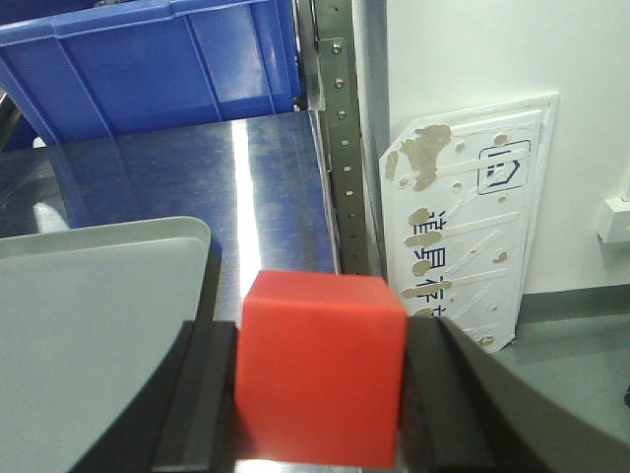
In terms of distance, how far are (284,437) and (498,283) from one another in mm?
1080

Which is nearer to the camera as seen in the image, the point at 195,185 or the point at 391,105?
the point at 195,185

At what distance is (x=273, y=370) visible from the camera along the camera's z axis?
0.093 m

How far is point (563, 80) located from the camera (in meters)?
0.828

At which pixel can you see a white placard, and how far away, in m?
(463,227), 0.974 m

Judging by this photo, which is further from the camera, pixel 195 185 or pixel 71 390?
pixel 195 185

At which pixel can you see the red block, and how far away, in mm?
(324, 366), 94 mm

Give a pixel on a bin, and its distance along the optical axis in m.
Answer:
(149,69), 0.554 m

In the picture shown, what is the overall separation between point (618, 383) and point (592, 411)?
0.335 ft

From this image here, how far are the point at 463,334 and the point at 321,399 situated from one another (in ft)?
0.103

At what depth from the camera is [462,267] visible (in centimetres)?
103.9

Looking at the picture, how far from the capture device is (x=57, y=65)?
53.5 centimetres

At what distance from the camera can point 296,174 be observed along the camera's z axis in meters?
0.477

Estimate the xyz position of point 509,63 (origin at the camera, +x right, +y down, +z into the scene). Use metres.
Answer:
(0.319, -0.259, 0.802)

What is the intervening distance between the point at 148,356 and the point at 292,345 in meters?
0.273

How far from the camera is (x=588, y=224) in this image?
1.039 metres

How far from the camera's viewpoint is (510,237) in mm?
1013

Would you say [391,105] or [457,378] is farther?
[391,105]

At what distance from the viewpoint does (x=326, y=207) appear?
17.26 inches

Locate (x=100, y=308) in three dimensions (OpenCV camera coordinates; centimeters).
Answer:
(-16.1, 6.6, 36.8)
